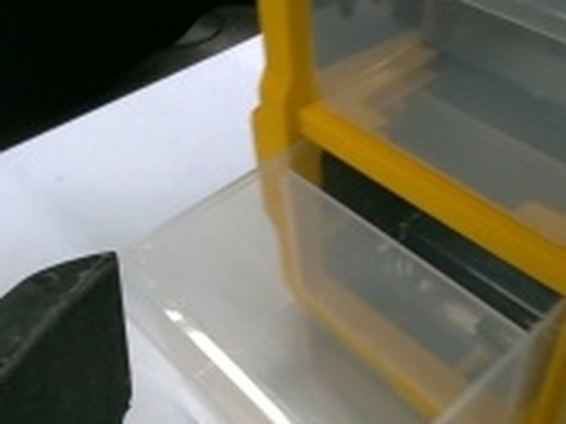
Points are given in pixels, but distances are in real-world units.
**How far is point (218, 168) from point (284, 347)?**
147 mm.

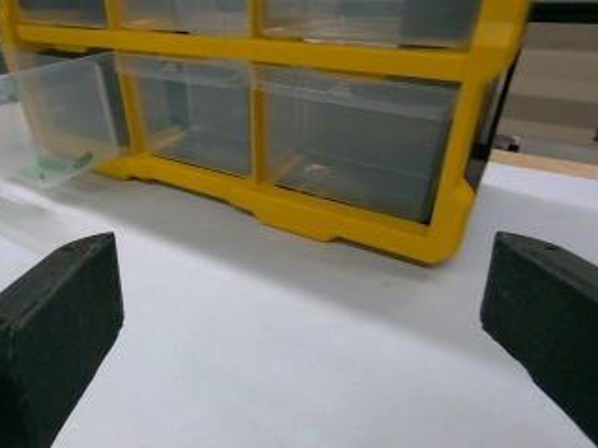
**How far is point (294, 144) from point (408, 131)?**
73 mm.

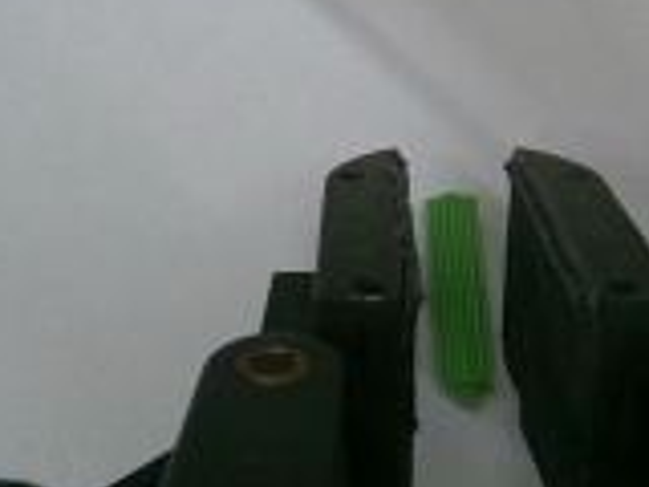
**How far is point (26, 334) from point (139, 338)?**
16 mm.

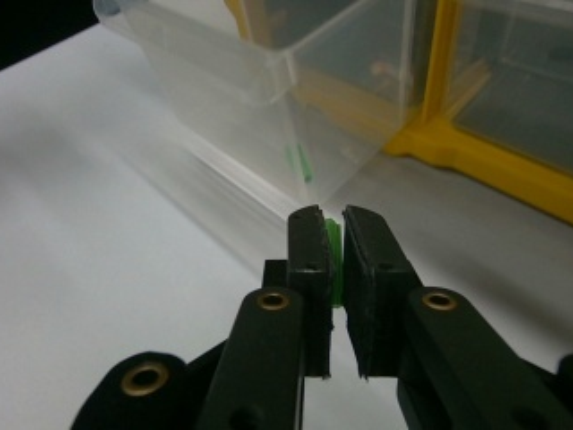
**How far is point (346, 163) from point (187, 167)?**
115 mm.

